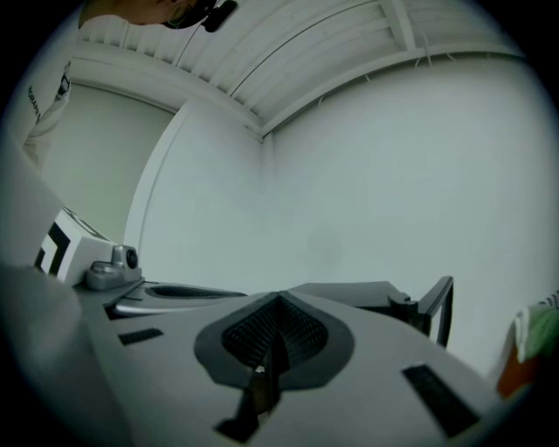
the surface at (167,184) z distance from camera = 70 cm.
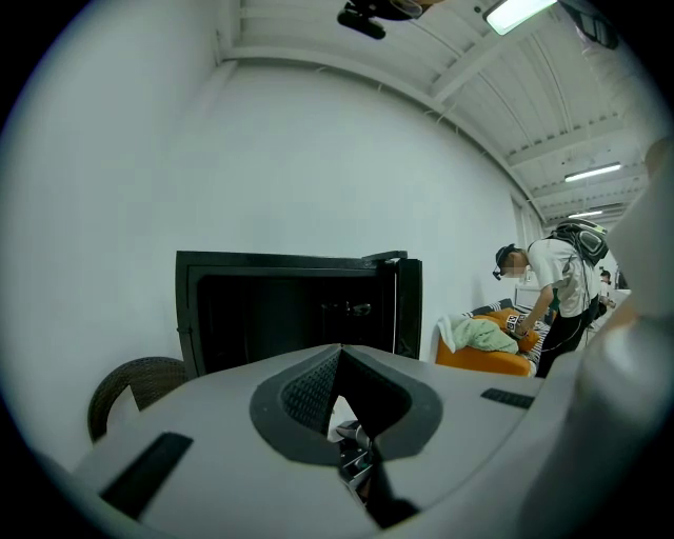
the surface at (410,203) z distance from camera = 99 cm.
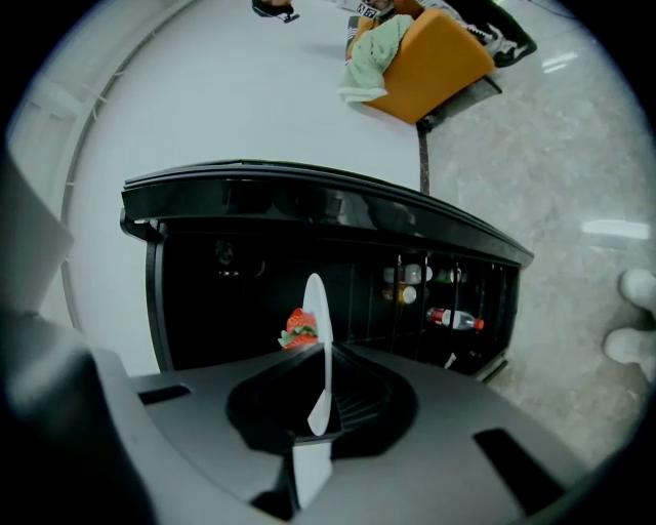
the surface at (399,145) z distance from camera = 78 cm.
